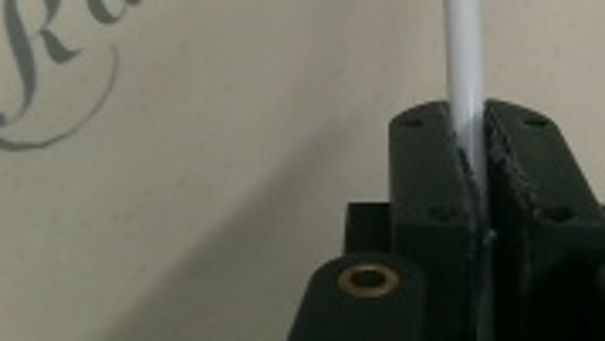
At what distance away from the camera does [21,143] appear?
14.2cm

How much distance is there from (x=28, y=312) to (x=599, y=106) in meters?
0.114

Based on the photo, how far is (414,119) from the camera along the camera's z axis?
10.4 centimetres

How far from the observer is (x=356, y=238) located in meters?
0.088

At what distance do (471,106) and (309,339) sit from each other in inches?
2.28

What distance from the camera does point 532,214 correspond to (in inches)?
3.03

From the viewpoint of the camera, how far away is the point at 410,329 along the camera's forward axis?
6.6 cm

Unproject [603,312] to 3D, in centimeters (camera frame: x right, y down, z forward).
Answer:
(2.9, 1.4, 6.9)

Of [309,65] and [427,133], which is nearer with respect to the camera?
[427,133]

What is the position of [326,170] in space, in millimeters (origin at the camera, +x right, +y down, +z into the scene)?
(5, 0, 141)

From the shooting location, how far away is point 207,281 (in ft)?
0.441

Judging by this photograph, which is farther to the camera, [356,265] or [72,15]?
[72,15]

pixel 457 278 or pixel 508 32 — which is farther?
pixel 508 32

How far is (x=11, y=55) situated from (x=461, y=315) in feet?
0.348

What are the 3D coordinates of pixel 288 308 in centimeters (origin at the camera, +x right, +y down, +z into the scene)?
(-0.2, 2.4, 13.3)

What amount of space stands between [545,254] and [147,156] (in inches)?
3.38

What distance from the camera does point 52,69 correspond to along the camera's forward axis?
5.77 inches

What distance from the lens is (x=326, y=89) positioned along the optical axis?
0.146 m

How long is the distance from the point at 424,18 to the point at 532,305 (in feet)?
0.284

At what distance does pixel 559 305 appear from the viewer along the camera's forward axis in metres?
0.077

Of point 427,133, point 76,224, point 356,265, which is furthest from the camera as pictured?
point 76,224

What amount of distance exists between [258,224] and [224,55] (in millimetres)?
35

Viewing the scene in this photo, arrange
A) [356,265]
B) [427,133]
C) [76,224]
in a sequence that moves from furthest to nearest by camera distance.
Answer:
1. [76,224]
2. [427,133]
3. [356,265]
